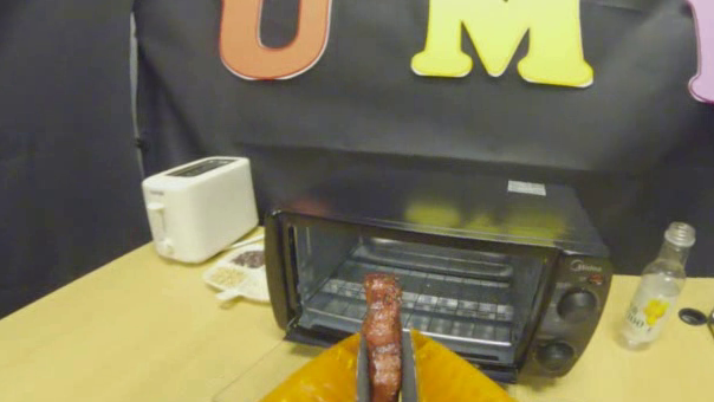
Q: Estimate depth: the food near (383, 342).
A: Around 121 mm.
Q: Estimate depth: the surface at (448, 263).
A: Around 560 mm.
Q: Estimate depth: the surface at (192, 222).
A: Around 594 mm.
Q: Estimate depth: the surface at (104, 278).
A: Around 564 mm.
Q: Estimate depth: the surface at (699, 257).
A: Around 571 mm.
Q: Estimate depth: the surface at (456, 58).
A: Around 644 mm.
